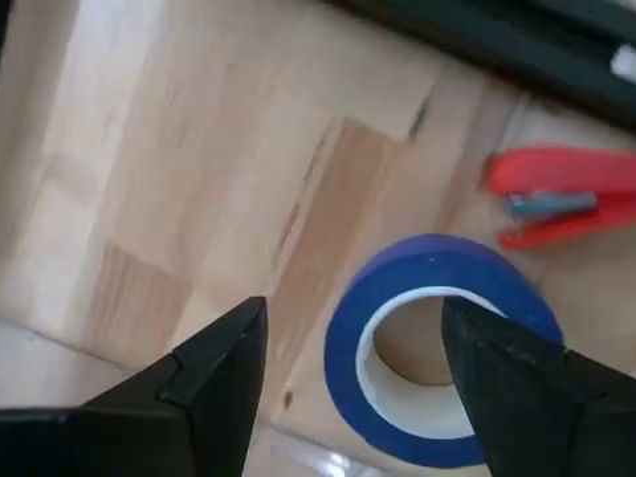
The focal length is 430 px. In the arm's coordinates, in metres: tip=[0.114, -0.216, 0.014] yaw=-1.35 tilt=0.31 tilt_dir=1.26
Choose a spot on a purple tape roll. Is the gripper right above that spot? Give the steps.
Purple tape roll: at (425, 264)
Spot straight below the gripper: (367, 301)
Error right in the image: about 0.015 m
Error up in the image: about 0.012 m
Image right, in the arm's axes = (cos(yaw), sin(yaw)) = (cos(-1.35), sin(-1.35)) = (0.219, -0.976)
Image up, in the arm's axes = (-sin(yaw), cos(yaw)) = (0.976, 0.219)
Move = error right * image right + error up * image up = 0.015 * (0.219, -0.976) + 0.012 * (0.976, 0.219) = (0.015, -0.012) m
Target = tip + move = (0.114, -0.216) + (0.015, -0.012) = (0.129, -0.228) m
Length of the move = sqrt(0.015^2 + (-0.012)^2) = 0.019 m
Lined up (within 0.02 m)? 0.019 < 0.02, so yes
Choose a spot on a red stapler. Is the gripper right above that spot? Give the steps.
Red stapler: at (578, 192)
Spot straight below the gripper: (367, 301)
Error right in the image: about 0.051 m
Error up in the image: about 0.031 m
Image right, in the arm's axes = (cos(yaw), sin(yaw)) = (cos(-1.35), sin(-1.35)) = (0.219, -0.976)
Image up, in the arm's axes = (-sin(yaw), cos(yaw)) = (0.976, 0.219)
Move = error right * image right + error up * image up = 0.051 * (0.219, -0.976) + 0.031 * (0.976, 0.219) = (0.041, -0.043) m
Target = tip + move = (0.114, -0.216) + (0.041, -0.043) = (0.155, -0.259) m
Length of the move = sqrt(0.041^2 + (-0.043)^2) = 0.059 m
Lined up (within 0.02 m)? 0.059 >= 0.02, so no
